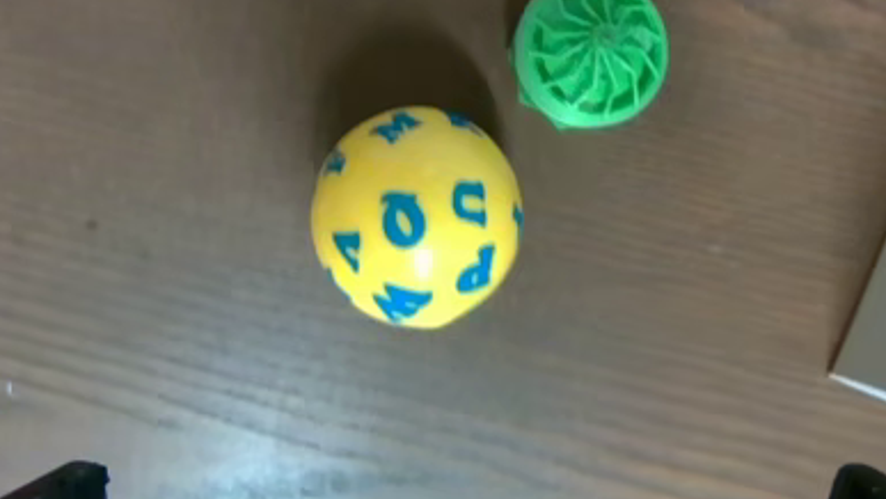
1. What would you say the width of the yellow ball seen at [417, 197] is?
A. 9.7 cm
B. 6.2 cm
B
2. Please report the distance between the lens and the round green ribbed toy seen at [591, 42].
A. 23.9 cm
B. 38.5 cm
A
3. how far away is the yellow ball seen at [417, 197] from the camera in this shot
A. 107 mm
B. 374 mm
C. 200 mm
C
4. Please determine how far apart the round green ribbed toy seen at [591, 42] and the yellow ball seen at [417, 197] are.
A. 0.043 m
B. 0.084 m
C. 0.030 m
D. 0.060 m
B
